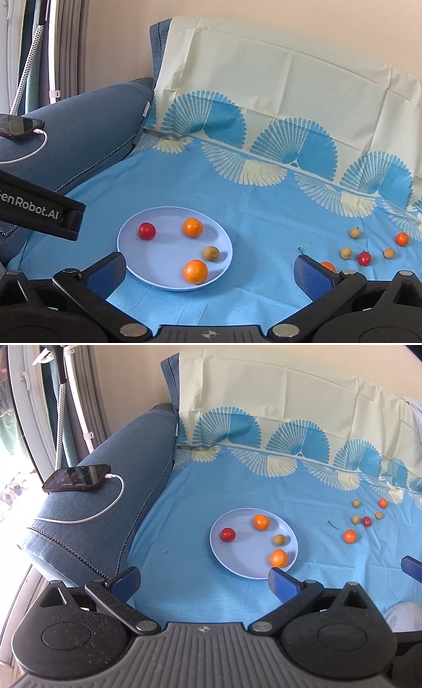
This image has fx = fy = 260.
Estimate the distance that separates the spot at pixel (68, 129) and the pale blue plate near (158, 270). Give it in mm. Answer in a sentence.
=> The distance of the spot at pixel (68, 129) from the pale blue plate near (158, 270) is about 340 millimetres.
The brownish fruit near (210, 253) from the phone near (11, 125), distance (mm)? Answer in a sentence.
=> The vector from the brownish fruit near (210, 253) to the phone near (11, 125) has a length of 438 millimetres.
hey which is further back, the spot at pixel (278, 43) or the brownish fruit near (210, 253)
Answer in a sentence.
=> Between the spot at pixel (278, 43) and the brownish fruit near (210, 253), the more distant from the lens is the spot at pixel (278, 43).
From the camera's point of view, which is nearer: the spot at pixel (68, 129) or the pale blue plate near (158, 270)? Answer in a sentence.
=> Comparing how far the spot at pixel (68, 129) and the pale blue plate near (158, 270) are from the camera, the nearer is the pale blue plate near (158, 270).
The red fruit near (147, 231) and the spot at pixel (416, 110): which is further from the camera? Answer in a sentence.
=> Between the red fruit near (147, 231) and the spot at pixel (416, 110), the more distant from the lens is the spot at pixel (416, 110).
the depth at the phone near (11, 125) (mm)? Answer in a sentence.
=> The z-distance from the camera to the phone near (11, 125) is 375 millimetres.
